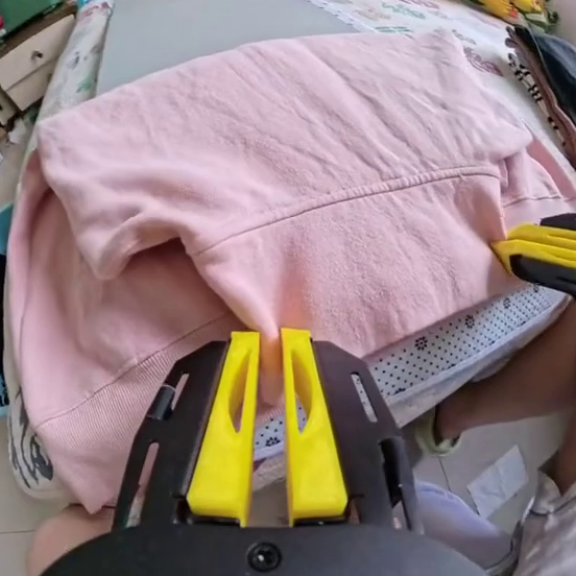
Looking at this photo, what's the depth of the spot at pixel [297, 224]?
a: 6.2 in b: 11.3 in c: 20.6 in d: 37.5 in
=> a: 6.2 in
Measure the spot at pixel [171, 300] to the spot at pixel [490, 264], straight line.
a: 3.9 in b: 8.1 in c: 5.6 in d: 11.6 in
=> b: 8.1 in
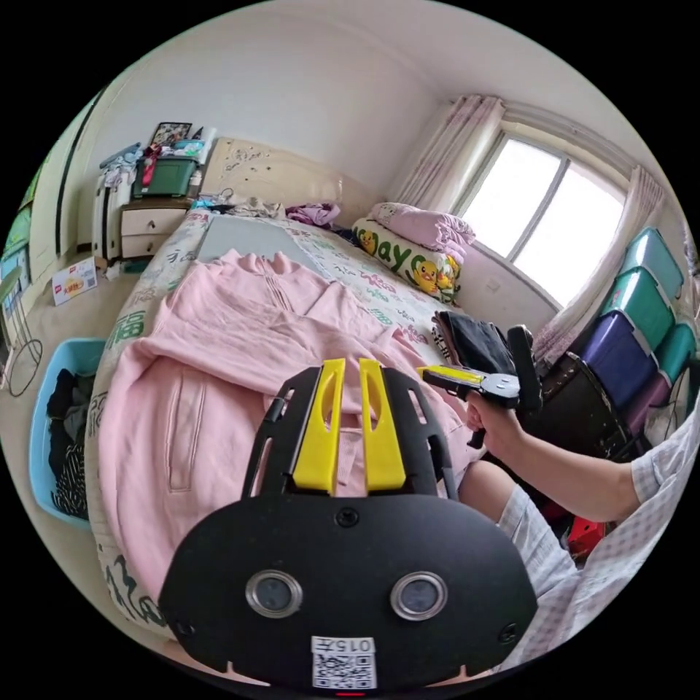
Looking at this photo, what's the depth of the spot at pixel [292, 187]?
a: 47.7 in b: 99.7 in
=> a: 47.7 in
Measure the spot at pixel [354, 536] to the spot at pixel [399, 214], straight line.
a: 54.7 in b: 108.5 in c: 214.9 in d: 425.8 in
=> a: 54.7 in
